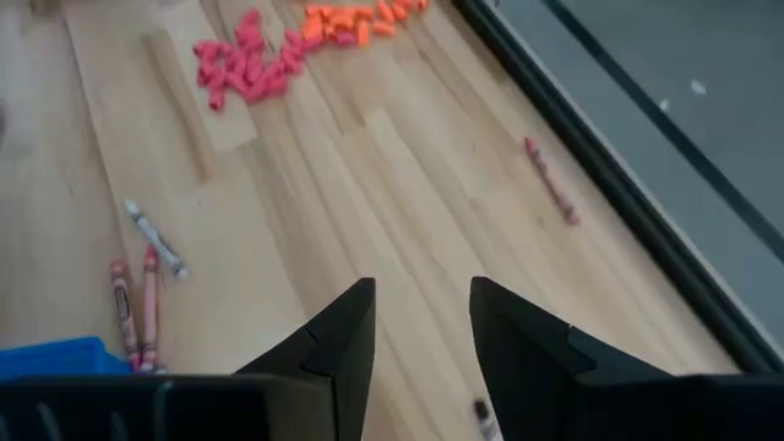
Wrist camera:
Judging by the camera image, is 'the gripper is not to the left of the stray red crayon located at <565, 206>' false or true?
false
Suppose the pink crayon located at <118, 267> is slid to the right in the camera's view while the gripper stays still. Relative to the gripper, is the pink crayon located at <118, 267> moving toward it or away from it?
toward it
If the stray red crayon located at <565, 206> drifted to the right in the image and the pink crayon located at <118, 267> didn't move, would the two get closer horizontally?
no
